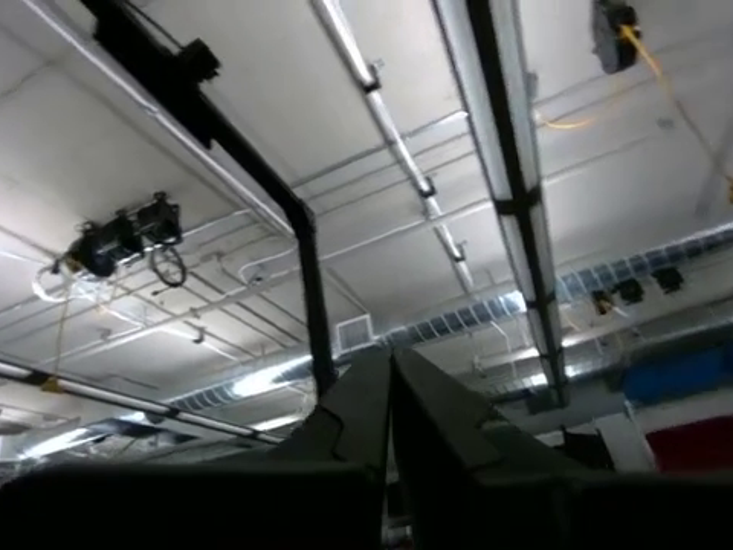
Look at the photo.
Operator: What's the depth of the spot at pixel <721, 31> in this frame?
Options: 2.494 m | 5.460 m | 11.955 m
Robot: 2.494 m
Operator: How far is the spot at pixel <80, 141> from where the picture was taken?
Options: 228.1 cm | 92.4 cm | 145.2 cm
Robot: 228.1 cm
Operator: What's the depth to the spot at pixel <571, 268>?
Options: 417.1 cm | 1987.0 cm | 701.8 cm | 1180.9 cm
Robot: 417.1 cm
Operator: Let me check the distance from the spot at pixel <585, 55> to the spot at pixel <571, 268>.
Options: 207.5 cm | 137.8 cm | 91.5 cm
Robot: 207.5 cm
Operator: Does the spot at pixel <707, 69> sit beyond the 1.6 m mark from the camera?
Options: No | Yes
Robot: Yes
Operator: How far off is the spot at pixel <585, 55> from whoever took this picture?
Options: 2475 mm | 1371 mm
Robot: 2475 mm
